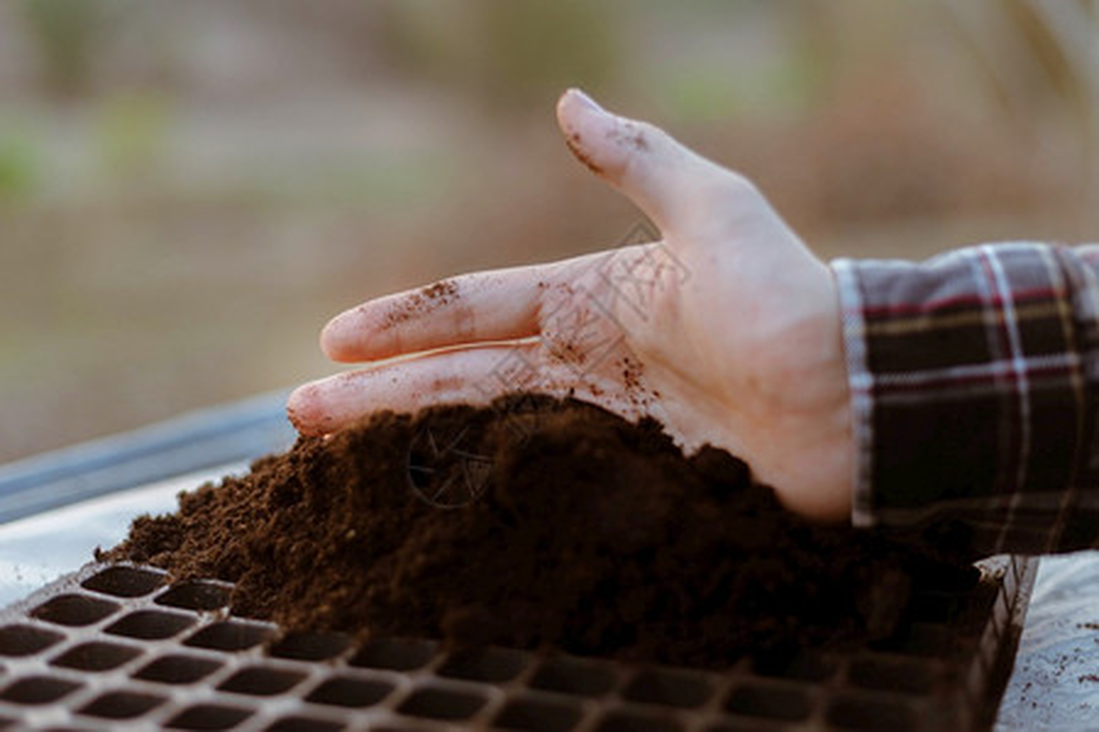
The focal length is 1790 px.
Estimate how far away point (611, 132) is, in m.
0.665
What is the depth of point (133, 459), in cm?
87.5
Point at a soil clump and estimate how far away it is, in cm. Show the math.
Position in the image: (538, 542)
Edge pixels: (135, 520), (970, 579)
Apparent span = sqrt((970 - 135)**2 + (579 - 520)**2) = 837 px
Physical span ~ 29.0 cm
Depth = focal length * physical span / apparent span = 1790 * 29.0 / 837 = 62.0 cm
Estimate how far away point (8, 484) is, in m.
0.823
